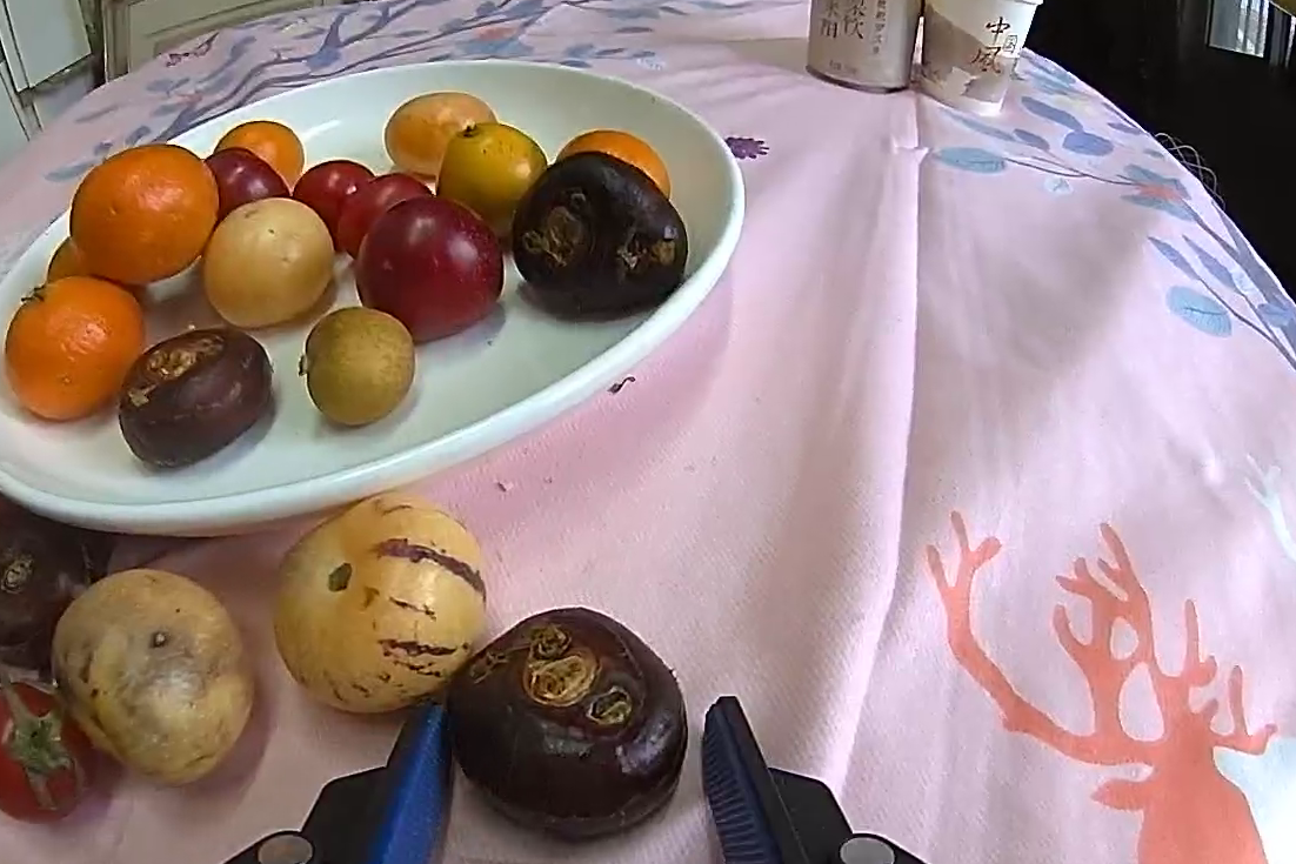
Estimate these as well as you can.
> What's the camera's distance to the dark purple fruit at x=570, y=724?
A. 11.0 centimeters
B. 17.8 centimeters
A. 11.0 centimeters
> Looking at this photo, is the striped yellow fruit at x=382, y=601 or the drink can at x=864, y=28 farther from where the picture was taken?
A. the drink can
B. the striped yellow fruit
A. the drink can
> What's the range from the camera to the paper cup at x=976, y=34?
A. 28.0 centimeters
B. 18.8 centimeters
A. 28.0 centimeters
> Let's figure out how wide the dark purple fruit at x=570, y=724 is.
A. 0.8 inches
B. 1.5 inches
B. 1.5 inches
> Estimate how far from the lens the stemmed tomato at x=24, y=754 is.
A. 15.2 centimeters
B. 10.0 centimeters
B. 10.0 centimeters
